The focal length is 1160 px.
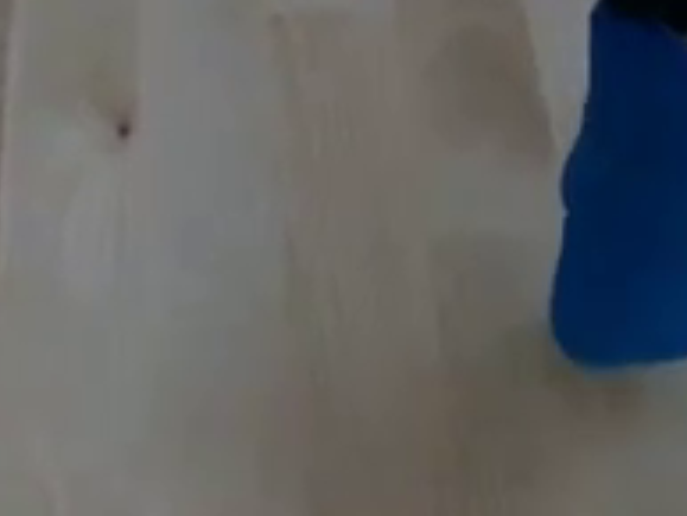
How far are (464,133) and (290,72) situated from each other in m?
0.059

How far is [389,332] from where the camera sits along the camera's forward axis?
13.30 inches

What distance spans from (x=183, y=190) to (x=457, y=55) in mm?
107

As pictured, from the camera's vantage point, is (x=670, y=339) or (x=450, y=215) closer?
(x=670, y=339)

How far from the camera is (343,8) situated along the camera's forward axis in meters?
0.408

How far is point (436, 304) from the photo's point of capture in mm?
346

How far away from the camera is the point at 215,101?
37.7 centimetres

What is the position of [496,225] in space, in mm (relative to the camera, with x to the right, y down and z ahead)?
(44, -8, 365)

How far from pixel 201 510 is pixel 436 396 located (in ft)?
0.244

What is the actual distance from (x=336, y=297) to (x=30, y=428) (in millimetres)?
97

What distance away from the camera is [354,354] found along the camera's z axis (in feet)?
1.087

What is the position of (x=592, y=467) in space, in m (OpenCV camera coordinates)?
(0.066, 0.057, 0.324)

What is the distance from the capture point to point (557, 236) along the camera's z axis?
0.366 meters

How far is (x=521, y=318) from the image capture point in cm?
34.7

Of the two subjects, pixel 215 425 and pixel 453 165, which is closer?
pixel 215 425

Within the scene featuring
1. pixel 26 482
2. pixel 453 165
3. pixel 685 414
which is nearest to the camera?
pixel 26 482

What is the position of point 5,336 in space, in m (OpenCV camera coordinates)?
(-0.095, 0.022, 0.316)

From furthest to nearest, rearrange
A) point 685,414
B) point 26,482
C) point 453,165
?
point 453,165
point 685,414
point 26,482

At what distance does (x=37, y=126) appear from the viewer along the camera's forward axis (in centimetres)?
36.0

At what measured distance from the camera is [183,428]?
0.309 metres

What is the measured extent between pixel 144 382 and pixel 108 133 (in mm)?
89

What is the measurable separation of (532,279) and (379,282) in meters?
0.045

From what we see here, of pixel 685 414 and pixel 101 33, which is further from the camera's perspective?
pixel 101 33
